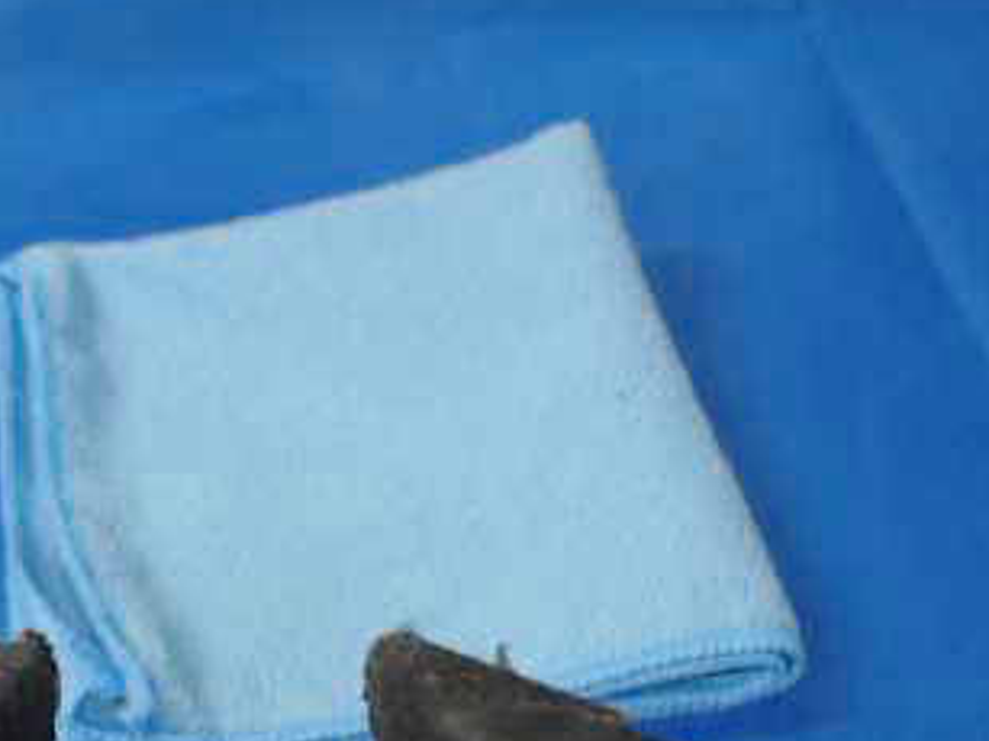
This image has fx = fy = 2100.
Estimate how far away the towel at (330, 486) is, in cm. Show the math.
True size ≈ 14.1 cm
Endpoints: (7, 561), (697, 403)
Size in the image = √((697 - 7)² + (561 - 403)²) = 708 px
Distance from the camera = focal length · true size / size in the image = 2100 · 14.1 / 708 = 41.8 cm
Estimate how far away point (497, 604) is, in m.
0.399
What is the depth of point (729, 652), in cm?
37.9
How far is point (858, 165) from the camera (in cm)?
50.2
